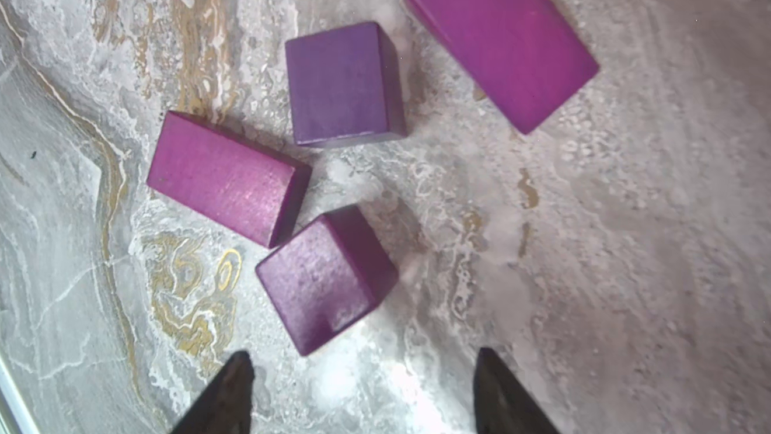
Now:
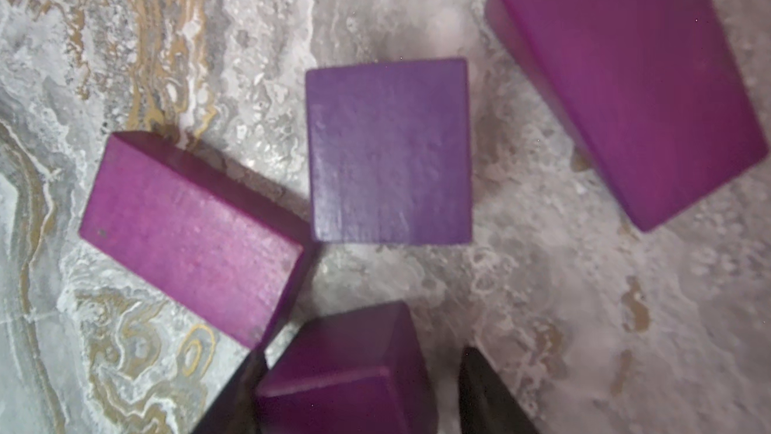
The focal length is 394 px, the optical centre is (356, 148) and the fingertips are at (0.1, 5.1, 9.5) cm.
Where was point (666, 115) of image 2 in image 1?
[516, 48]
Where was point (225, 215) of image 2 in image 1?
[244, 154]
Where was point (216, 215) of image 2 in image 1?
[238, 155]
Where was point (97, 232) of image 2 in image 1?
[158, 179]
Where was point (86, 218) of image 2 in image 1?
[150, 173]
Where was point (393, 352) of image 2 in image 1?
[348, 218]
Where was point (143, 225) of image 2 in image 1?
[189, 169]
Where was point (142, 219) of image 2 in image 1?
[188, 165]
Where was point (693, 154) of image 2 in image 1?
[542, 73]
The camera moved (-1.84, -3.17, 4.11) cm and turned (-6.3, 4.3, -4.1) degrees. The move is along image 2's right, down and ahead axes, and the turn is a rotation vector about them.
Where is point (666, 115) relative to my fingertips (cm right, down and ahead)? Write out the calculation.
Same point in image 1: (516, 48)
Lens distortion: small
Corrected for the turn = (516, 48) rotated by (6.3, -4.3, 4.1) degrees = (495, 15)
Disparity in x = 495 − 666 = -171 px
Pixels from centre = 495 − 356 = 139 px
Depth = (focal length × move right − pixels from centre × move ahead) / disparity = (394 × (-1.84) − 139 × 4.11) / (-171) = (-724.96 − 571.29) / (-171) = -1296.25 / (-171) = 7.6 cm
Right of the camera = (x − centre x) × depth / focal length = (666 − 356) × 7.6 / 394 = 6.0 cm
Down from the camera = (y − centre y) × depth / focal length = (115 − 148) × 7.6 / 394 = -0.6 cm
Offset = (right, down, depth) − fingertips = (6.0, -0.6, 7.6) − (0.1, 5.1, 9.5) = (5.9, -5.7, -1.9) cm
Is that point where the fingertips would close? no
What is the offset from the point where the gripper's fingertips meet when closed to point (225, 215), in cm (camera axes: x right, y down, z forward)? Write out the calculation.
Same point in image 1: (244, 154)
Lens distortion: small
Corrected for the turn = (244, 154) rotated by (6.3, -4.3, 4.1) degrees = (212, 101)
Disparity in y = 101 − 215 = -114 px
Pixels from centre = 101 − 148 = -47 px
Depth = (focal length × move down − pixels from centre × move ahead) / disparity = (394 × (-3.17) − (-47) × 4.11) / (-114) = (-1248.98 − (-193.17)) / (-114) = -1055.81 / (-114) = 9.3 cm
Right of the camera = (x − centre x) × depth / focal length = (225 − 356) × 9.3 / 394 = -3.1 cm
Down from the camera = (y − centre y) × depth / focal length = (215 − 148) × 9.3 / 394 = 1.6 cm
Offset = (right, down, depth) − fingertips = (-3.1, 1.6, 9.3) − (0.1, 5.1, 9.5) = (-3.2, -3.5, -0.2) cm
Is that point where the fingertips would close? no
